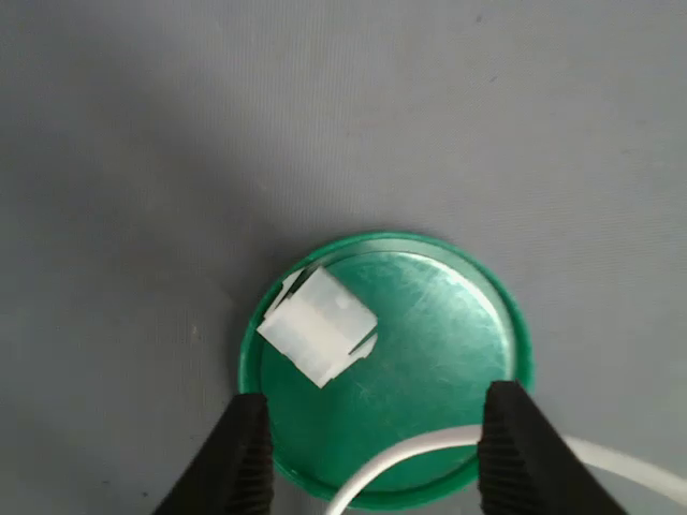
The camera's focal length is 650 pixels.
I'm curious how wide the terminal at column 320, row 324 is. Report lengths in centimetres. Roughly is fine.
3 centimetres, roughly.
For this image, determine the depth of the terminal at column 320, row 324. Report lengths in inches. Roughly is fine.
Roughly 8 inches.
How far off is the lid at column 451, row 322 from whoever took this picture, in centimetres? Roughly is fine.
20 centimetres from the camera.
